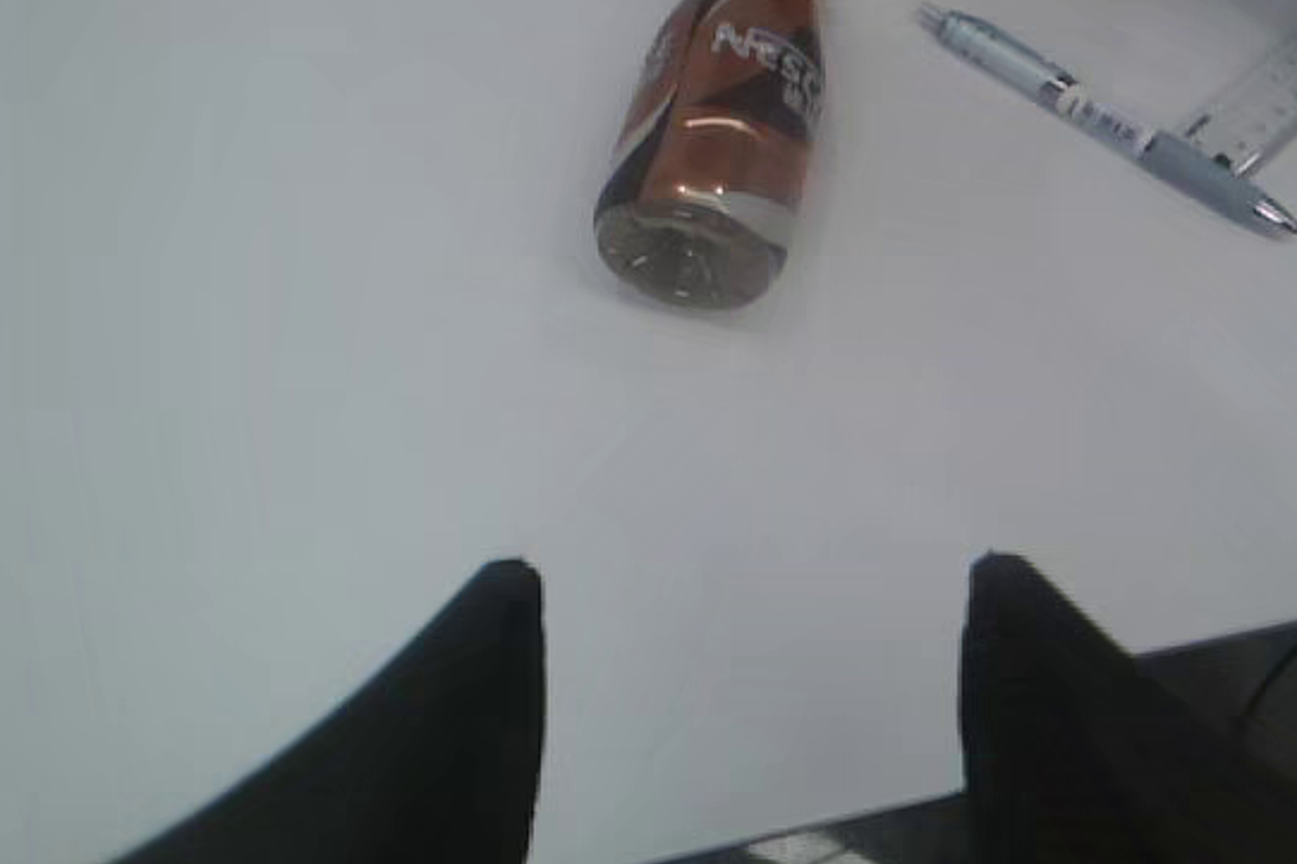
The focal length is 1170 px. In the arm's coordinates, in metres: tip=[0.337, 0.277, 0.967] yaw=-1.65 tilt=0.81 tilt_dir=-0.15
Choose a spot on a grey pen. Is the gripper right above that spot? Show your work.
Grey pen: at (977, 41)
Where the gripper would land: (680, 794)
Gap right in the picture ≈ 0.099 m
Gap up in the picture ≈ 0.248 m
Picture right, in the arm's axes = (cos(yaw), sin(yaw)) = (cos(-1.65), sin(-1.65)) = (-0.079, -0.997)
Picture up, in the arm's axes = (-sin(yaw), cos(yaw)) = (0.997, -0.079)
Move = gap right · picture right + gap up · picture up = 0.099 · (-0.079, -0.997) + 0.248 · (0.997, -0.079) = (0.239, -0.118) m
Target = tip + move = (0.337, 0.277) + (0.239, -0.118) = (0.576, 0.159) m
Length of the move = √(0.239² + (-0.118)²) = 0.267 m
Lined up (within 0.02 m)? 0.267 ≥ 0.02, so no
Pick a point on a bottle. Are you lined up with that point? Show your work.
Bottle: at (711, 156)
Where the gripper would land: (680, 794)
Gap right in the picture ≈ 0.003 m
Gap up in the picture ≈ 0.162 m
Picture right, in the arm's axes = (cos(yaw), sin(yaw)) = (cos(-1.65), sin(-1.65)) = (-0.079, -0.997)
Picture up, in the arm's axes = (-sin(yaw), cos(yaw)) = (0.997, -0.079)
Move = gap right · picture right + gap up · picture up = 0.003 · (-0.079, -0.997) + 0.162 · (0.997, -0.079) = (0.161, -0.016) m
Target = tip + move = (0.337, 0.277) + (0.161, -0.016) = (0.498, 0.261) m
Length of the move = √(0.161² + (-0.016)²) = 0.162 m
Lined up (within 0.02 m)? 0.162 ≥ 0.02, so no
